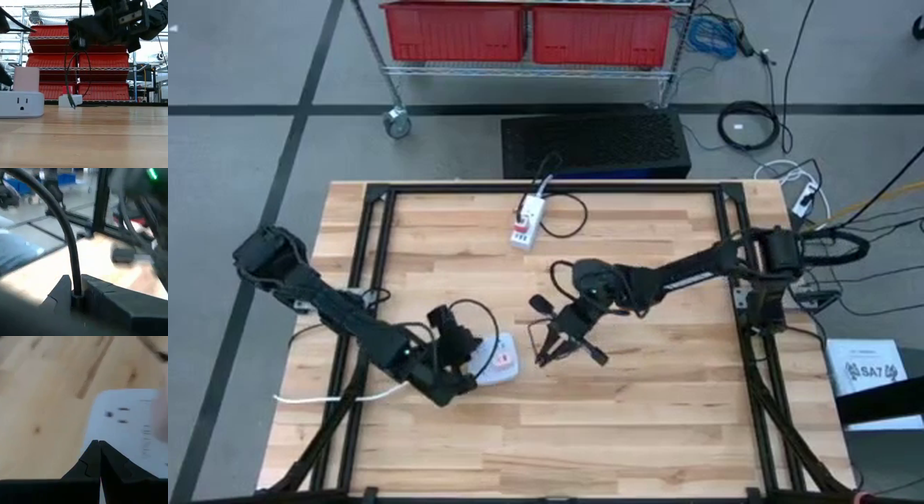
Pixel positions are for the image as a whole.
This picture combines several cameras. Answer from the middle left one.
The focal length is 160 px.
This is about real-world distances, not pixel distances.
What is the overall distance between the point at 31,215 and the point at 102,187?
2592 mm

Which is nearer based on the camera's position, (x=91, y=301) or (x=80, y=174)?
(x=91, y=301)

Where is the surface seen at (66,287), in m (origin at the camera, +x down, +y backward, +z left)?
(0.018, -0.083, 0.009)

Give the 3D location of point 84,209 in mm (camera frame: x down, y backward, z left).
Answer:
(-798, -3112, 9)

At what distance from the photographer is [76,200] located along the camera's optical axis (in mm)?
3735

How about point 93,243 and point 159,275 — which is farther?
point 93,243

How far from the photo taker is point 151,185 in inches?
8.22

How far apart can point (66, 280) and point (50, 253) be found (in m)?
0.363

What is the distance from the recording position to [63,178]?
395.5 centimetres

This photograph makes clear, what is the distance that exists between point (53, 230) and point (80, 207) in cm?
118.7

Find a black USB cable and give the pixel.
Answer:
[66, 238]

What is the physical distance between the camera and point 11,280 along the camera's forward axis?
1.095 feet

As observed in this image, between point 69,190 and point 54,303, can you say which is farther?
point 69,190

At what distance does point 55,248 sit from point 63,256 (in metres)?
0.051

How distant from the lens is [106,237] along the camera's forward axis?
0.559m

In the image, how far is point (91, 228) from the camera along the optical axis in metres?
0.581

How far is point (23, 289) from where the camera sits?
0.315 metres

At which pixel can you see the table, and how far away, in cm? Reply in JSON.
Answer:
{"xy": [94, 260], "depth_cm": 43.5}

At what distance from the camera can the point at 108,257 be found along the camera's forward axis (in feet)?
1.494
